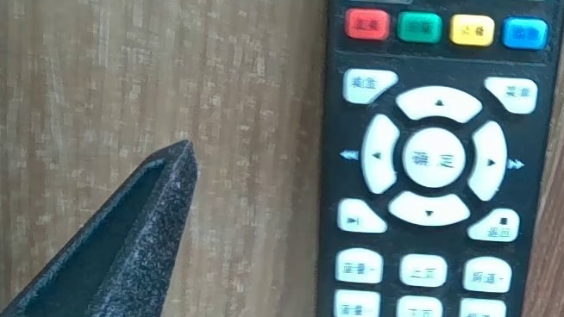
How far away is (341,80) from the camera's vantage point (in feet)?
0.399

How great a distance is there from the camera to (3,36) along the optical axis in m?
0.150

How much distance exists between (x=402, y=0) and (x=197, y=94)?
0.058m

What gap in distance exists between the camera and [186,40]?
0.470 feet

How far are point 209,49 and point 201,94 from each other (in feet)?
0.037

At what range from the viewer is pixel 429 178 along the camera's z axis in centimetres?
12.2

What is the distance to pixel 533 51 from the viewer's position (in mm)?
111

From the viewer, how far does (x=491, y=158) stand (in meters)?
0.118

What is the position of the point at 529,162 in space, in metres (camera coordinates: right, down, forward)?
(0.054, 0.001, 0.116)

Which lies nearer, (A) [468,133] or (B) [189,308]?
(A) [468,133]

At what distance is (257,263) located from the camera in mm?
155

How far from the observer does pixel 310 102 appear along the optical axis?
141mm

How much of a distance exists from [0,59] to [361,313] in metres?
0.111

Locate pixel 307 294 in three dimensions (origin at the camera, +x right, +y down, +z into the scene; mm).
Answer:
(7, 38, 155)

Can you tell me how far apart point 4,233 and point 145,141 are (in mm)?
50

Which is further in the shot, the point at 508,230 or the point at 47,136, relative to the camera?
the point at 47,136

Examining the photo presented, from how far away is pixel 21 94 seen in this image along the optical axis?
154 mm

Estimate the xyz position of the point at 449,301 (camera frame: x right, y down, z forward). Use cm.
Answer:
(4.0, 3.5, 12.9)

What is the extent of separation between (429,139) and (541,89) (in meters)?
0.026

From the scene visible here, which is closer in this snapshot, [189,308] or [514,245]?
[514,245]

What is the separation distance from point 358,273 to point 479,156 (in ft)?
0.131
